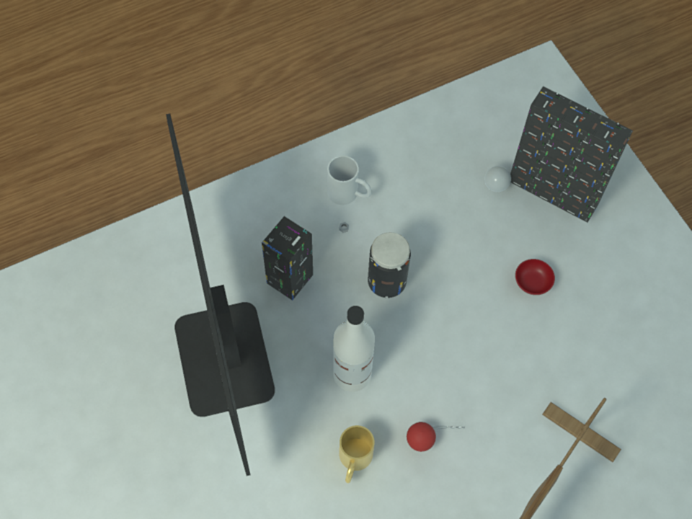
(1) For a 0.1 feet opening, is the jar narrow enough?
a: Yes b: No
Solution: b: No
